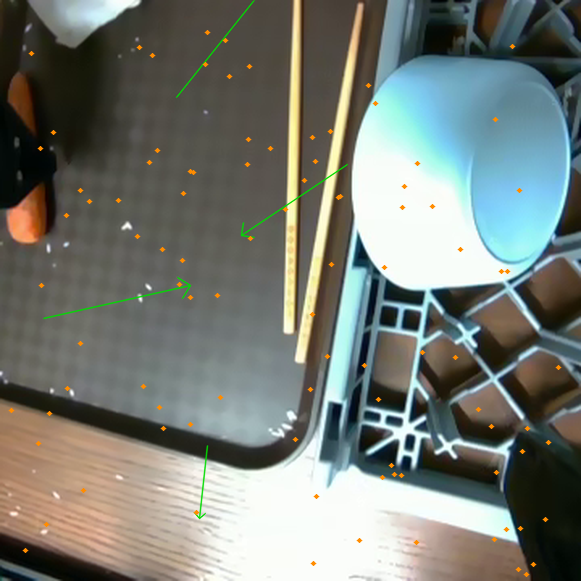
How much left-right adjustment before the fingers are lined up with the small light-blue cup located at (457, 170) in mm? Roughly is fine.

Roughly 88 mm to the right.

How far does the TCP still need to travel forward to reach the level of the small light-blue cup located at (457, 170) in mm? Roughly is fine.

143 mm.

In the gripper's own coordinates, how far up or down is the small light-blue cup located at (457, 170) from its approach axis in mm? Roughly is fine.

Should be 26 mm up.

